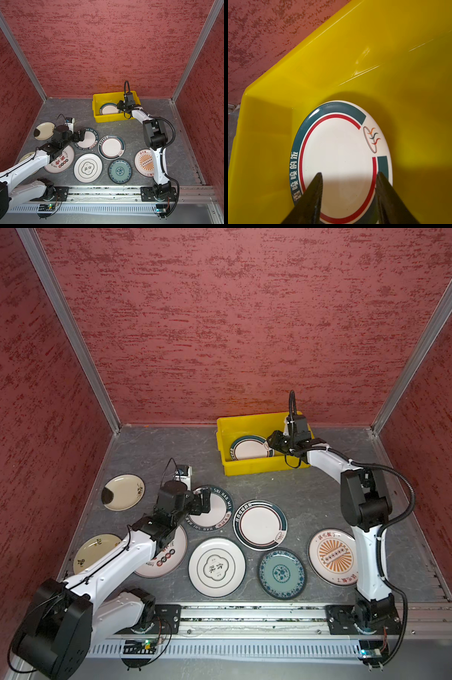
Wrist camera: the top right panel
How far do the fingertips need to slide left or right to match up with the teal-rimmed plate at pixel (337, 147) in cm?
left by 1.6
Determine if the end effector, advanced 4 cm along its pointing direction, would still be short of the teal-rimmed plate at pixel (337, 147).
Yep.
